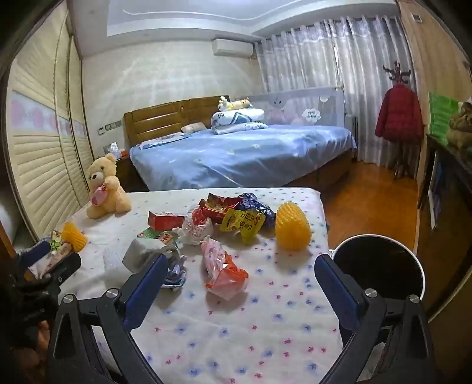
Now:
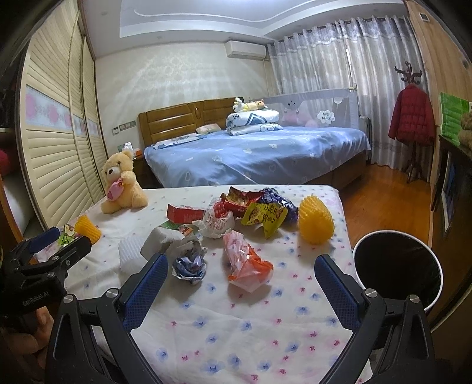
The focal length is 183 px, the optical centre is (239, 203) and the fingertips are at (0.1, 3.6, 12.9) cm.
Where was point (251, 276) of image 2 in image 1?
[227, 285]
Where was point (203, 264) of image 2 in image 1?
[183, 272]
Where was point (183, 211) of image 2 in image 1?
[164, 218]
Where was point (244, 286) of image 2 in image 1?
[221, 294]
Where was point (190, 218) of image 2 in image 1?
[170, 225]
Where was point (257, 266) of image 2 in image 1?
[232, 275]
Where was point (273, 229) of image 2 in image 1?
[250, 235]
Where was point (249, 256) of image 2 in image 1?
[224, 265]
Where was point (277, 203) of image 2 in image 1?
[254, 210]
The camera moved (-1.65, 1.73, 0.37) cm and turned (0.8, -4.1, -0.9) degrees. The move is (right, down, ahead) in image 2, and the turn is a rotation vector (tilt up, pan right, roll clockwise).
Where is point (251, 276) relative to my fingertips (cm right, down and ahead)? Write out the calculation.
In image 1: (227, 285)
Lens distortion: too large to triangulate
Depth by eye: about 20.7 cm
Right of the camera: about 1.5 cm
Down from the camera: about 8.8 cm
Offset = (right, down, depth) - fingertips = (1.5, 8.8, 20.7) - (0.1, 3.6, 12.9) = (1.4, 5.2, 7.8) cm
Between the fingers? no
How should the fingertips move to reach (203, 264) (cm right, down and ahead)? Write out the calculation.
In image 1: (183, 272)
Lens distortion: small
Corrected for the turn = (183, 272) rotated by (-0.8, 4.1, 0.9) degrees = (196, 273)
Parallax in y = 273 - 264 = 9 px, too small to triangulate
Depth by eye: about 26.3 cm
Right of the camera: about -5.4 cm
Down from the camera: about 9.3 cm
Offset = (right, down, depth) - fingertips = (-5.4, 9.3, 26.3) - (0.1, 3.6, 12.9) = (-5.5, 5.7, 13.4) cm
Between the fingers? no
